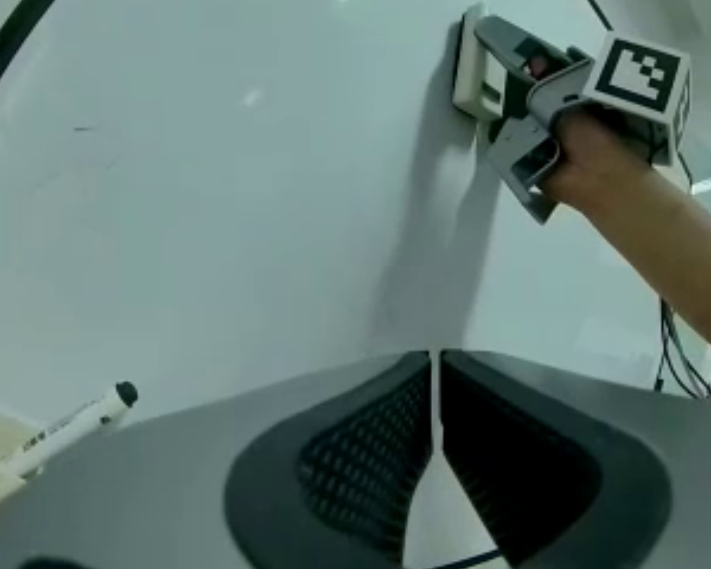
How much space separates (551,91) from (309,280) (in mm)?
228

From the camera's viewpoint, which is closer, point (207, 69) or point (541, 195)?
point (207, 69)

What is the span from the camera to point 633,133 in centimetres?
19.2

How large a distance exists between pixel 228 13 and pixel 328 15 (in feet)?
0.256

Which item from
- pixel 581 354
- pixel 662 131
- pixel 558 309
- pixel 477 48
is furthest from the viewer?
pixel 581 354

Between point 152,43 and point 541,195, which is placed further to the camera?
point 541,195

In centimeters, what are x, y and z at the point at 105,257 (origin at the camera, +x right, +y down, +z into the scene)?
(-15.6, -0.9, 21.3)

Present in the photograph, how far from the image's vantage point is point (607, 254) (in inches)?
19.35

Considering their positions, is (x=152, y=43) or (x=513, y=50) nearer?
(x=152, y=43)

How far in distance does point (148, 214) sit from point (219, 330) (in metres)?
0.089

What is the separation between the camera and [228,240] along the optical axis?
24.4 centimetres

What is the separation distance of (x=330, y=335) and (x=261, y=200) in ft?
0.380

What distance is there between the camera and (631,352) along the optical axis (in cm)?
60.4

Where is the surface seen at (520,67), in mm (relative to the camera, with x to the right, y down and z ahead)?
(124, -165, 221)

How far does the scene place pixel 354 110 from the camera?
0.260 meters

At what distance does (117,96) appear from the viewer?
19.2cm

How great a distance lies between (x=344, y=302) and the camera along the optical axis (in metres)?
0.293

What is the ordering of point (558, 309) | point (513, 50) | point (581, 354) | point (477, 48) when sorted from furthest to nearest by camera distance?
point (581, 354), point (558, 309), point (477, 48), point (513, 50)

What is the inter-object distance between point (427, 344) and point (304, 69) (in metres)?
0.262

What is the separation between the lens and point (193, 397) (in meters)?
0.255

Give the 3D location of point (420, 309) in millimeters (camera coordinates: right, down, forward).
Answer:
(58, 24, 328)

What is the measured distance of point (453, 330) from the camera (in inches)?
13.90

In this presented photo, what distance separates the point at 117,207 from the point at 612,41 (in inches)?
13.82
